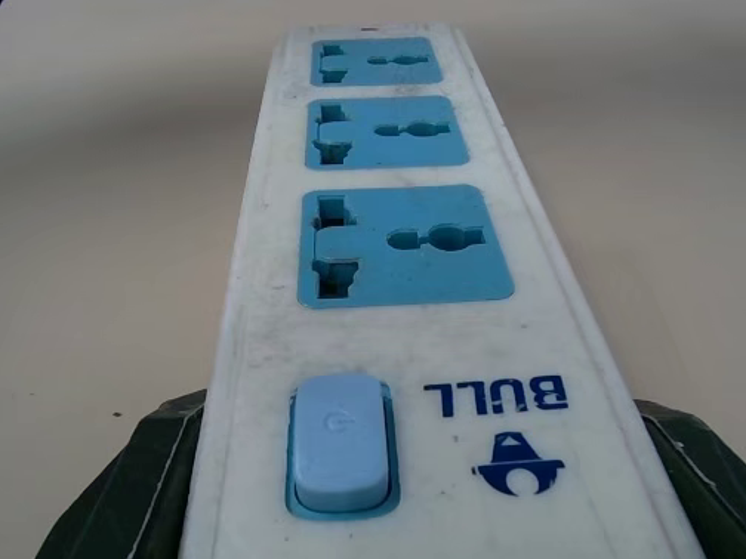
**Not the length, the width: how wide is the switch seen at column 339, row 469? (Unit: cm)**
1.1

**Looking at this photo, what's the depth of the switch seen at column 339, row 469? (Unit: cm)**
6.4

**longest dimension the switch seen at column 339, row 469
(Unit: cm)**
1.6

